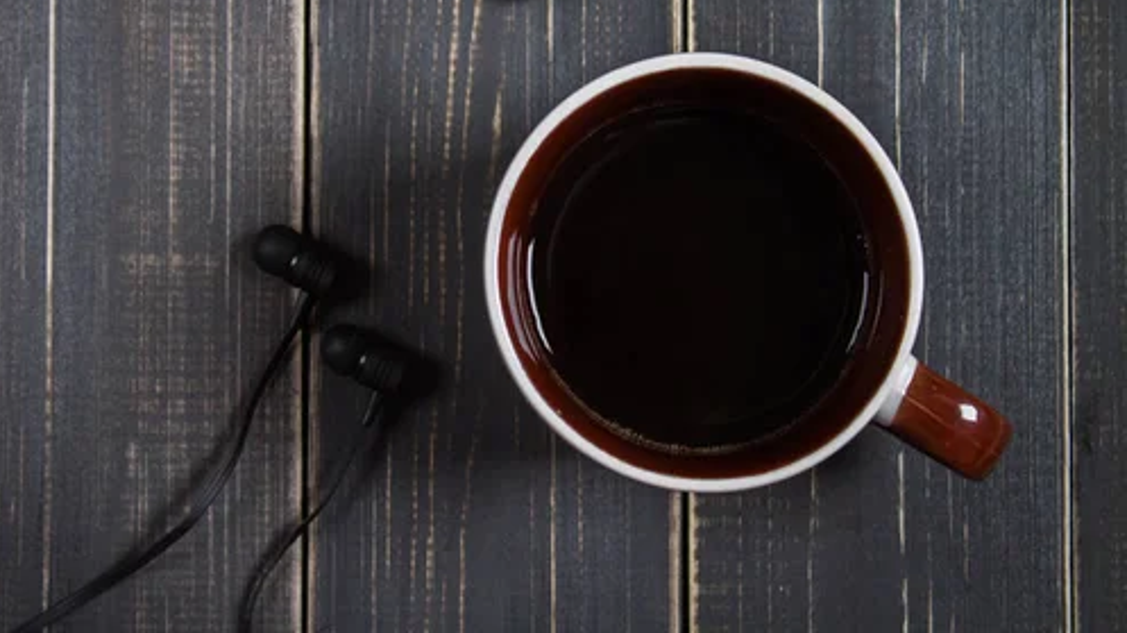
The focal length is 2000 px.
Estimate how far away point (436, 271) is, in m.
0.456
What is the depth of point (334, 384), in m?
0.457
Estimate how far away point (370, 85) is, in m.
0.458
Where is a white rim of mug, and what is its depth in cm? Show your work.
Pixel: (790, 85)
Opposite edges: (540, 125), (876, 411)
Apparent size = sqrt((876 - 540)**2 + (411 - 125)**2) = 441 px
Physical size ~ 8.5 cm
Distance = focal length * physical size / apparent size = 2000 * 8.5 / 441 = 38.5 cm
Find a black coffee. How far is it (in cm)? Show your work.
Pixel: (697, 275)
Opposite edges: (611, 125), (787, 425)
Apparent size = sqrt((787 - 611)**2 + (425 - 125)**2) = 348 px
Physical size ~ 7.2 cm
Distance = focal length * physical size / apparent size = 2000 * 7.2 / 348 = 41.4 cm
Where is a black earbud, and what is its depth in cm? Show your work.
Pixel: (377, 364)
Opposite edges: (325, 339), (429, 391)
Apparent size = sqrt((429 - 325)**2 + (391 - 339)**2) = 116 px
Physical size ~ 2.6 cm
Distance = focal length * physical size / apparent size = 2000 * 2.6 / 116 = 44.8 cm
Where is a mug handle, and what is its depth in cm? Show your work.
Pixel: (944, 420)
Opposite edges: (894, 389), (998, 457)
Apparent size = sqrt((998 - 894)**2 + (457 - 389)**2) = 124 px
Physical size ~ 2.4 cm
Distance = focal length * physical size / apparent size = 2000 * 2.4 / 124 = 38.7 cm
